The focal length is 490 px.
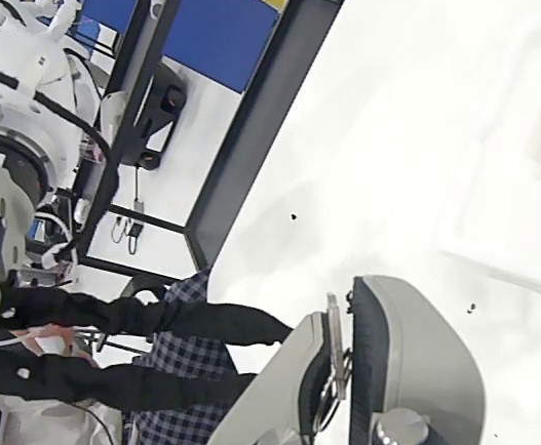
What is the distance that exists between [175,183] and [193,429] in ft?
8.111

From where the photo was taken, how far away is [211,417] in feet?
2.700

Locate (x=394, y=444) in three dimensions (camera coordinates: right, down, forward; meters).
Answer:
(0.020, 0.037, 0.076)

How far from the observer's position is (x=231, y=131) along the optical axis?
5.015 feet

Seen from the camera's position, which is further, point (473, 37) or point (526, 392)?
point (473, 37)

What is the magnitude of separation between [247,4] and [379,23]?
1768 millimetres

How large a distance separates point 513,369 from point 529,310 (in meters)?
0.047

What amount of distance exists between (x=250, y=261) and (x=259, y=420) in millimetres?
638

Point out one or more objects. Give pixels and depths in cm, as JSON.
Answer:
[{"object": "small metal key", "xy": [336, 351], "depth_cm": 11.3}]

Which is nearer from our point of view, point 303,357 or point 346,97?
point 303,357

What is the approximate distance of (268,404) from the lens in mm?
97

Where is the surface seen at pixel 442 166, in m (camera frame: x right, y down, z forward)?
(0.161, -0.056, 0.462)

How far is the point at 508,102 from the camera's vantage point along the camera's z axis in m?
0.381

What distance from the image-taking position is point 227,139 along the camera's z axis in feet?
5.006

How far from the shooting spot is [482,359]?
1.176 ft

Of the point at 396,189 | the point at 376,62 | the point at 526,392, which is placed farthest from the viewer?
the point at 376,62

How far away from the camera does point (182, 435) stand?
32.31 inches

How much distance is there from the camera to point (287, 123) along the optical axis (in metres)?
0.759
